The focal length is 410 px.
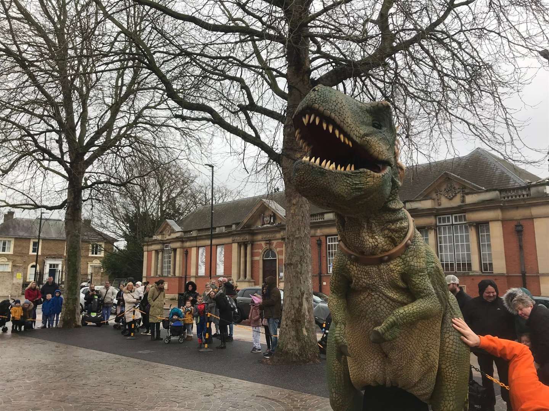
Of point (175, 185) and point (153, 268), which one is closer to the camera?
point (175, 185)

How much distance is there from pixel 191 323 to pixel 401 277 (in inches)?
439

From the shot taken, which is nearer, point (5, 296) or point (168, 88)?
point (168, 88)

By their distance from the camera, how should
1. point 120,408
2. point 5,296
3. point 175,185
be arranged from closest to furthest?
point 120,408 < point 175,185 < point 5,296

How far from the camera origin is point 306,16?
8297 mm

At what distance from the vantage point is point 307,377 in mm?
7711

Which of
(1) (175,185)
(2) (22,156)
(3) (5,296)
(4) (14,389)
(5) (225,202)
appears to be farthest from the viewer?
(5) (225,202)

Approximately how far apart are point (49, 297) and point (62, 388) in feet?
34.6

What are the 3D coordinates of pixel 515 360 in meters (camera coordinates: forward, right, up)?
(2.68, 1.57, -1.02)

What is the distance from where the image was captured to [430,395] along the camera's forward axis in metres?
2.61

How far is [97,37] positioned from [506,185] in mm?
20672

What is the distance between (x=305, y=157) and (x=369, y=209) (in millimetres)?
511

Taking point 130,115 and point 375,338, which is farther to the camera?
point 130,115

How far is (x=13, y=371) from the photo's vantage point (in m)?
8.30

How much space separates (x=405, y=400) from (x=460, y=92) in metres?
7.67

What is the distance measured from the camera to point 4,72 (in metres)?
9.71

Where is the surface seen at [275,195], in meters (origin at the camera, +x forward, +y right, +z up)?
(34.16, 0.11, 0.81)

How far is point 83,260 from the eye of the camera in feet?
188

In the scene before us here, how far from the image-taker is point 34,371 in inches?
327

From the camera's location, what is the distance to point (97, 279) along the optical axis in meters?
54.7

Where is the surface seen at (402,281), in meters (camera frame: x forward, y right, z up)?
(2.57, 0.80, -0.48)

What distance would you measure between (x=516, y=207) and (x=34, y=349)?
68.9 ft

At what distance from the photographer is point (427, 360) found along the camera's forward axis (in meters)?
2.52
